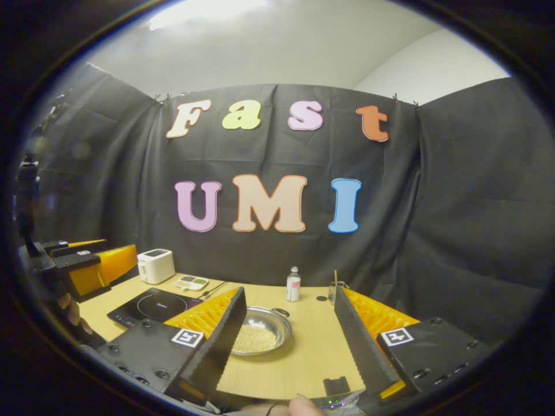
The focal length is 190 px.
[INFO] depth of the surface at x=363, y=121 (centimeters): 86.3
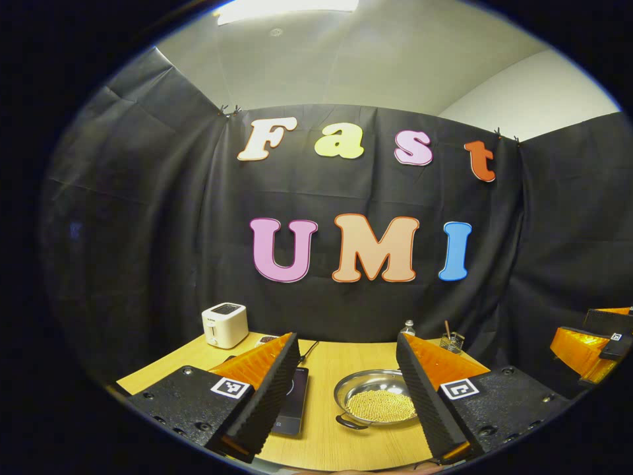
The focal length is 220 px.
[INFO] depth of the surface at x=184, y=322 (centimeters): 80.0
